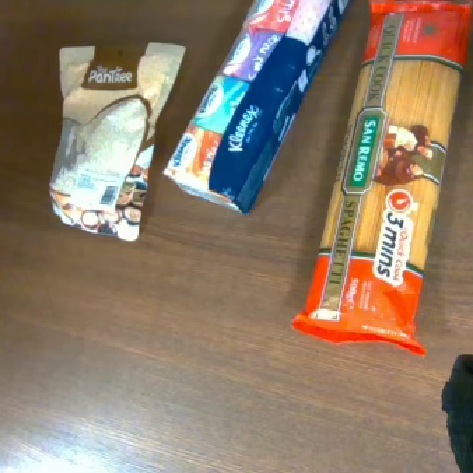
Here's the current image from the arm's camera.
Straight-line distance, gripper fingertips to the blue-and-white tissue pack? Tell me briefly.
The blue-and-white tissue pack lies roughly 338 millimeters from the fingertips.

Straight-line distance, gripper fingertips to the small beige stand-up pouch? Tell me briefly.
The small beige stand-up pouch lies roughly 420 millimeters from the fingertips.

Straight-line distance, gripper fingertips to the long red-and-orange spaghetti packet? Tell me briefly.
The long red-and-orange spaghetti packet lies roughly 300 millimeters from the fingertips.

